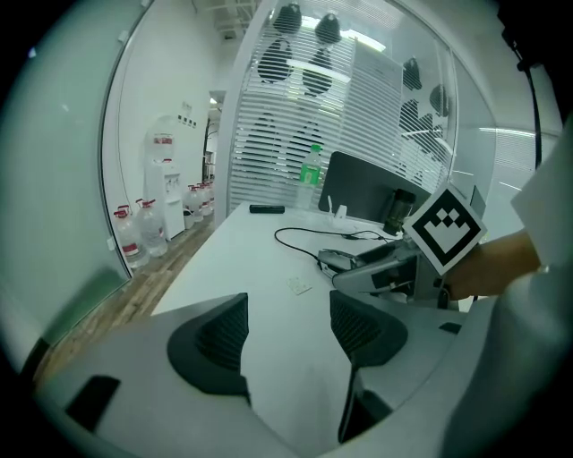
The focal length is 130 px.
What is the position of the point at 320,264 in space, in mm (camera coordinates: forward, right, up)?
(228, 59, -63)

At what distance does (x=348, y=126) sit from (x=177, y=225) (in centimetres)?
181.1

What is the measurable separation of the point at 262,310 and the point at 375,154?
0.702 metres

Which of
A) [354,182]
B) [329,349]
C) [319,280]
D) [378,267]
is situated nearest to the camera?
[329,349]

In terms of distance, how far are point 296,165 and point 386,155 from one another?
17.19 inches

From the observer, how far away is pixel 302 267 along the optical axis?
226 mm

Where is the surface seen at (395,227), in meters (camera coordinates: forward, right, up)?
(0.470, 0.445, 0.002)

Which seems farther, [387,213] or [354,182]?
[387,213]

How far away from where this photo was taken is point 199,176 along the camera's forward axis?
2024 mm

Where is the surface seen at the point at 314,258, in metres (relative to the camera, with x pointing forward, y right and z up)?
(0.256, 0.054, -0.058)

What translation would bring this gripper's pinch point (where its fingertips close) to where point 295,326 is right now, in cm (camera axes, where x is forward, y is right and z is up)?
(2.0, 0.2, -5.5)

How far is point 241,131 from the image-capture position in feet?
1.390

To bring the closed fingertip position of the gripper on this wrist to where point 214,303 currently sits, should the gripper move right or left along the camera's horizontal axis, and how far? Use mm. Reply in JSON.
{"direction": "left", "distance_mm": 48}

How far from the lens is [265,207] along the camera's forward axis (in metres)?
0.418

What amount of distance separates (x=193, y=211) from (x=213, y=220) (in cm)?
31.1

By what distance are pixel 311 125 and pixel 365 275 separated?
1.771 feet

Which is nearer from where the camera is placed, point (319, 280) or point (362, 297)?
point (362, 297)

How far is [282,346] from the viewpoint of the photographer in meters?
0.107

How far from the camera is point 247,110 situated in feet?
1.293

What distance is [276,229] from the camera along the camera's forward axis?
0.337 m

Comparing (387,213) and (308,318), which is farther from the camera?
(387,213)

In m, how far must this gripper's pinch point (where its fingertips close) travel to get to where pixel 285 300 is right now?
0.064

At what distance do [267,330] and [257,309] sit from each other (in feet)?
0.092

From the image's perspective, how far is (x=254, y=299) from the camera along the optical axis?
15.3 cm

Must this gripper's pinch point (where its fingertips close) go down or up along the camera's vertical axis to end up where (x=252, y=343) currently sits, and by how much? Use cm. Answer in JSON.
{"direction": "down", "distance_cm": 5.8}

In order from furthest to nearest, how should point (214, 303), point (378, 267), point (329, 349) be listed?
point (378, 267) > point (329, 349) > point (214, 303)

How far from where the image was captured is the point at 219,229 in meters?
0.284
